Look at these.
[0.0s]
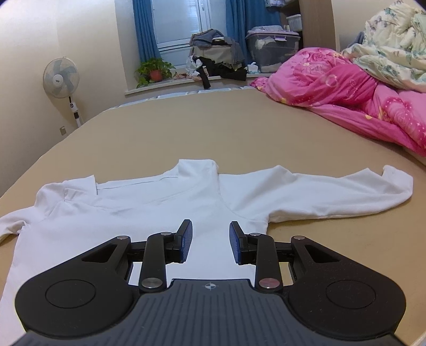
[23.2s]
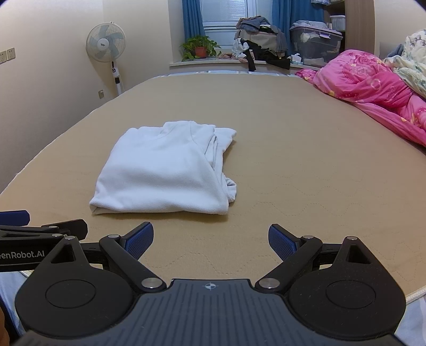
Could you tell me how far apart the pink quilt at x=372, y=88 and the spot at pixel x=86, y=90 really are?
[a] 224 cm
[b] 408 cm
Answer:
a
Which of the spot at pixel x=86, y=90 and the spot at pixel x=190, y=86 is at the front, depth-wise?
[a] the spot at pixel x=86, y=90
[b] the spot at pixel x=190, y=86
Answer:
b
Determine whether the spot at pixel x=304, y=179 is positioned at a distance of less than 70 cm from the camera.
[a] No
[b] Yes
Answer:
b
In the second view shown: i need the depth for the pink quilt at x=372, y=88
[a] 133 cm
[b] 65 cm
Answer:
b
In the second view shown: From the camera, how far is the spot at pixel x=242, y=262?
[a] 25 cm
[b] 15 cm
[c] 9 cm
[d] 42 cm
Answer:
a
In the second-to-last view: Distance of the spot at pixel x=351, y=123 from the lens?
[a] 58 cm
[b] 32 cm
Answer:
a
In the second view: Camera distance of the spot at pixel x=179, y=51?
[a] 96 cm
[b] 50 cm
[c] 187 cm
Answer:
c
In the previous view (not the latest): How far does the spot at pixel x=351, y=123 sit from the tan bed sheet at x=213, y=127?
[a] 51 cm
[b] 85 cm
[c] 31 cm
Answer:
a
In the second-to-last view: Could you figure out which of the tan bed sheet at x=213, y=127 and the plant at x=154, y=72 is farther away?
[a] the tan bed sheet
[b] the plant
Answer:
b
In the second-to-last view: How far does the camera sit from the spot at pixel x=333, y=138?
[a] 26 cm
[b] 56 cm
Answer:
b
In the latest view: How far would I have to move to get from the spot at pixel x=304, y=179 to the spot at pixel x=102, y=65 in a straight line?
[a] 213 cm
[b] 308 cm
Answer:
a
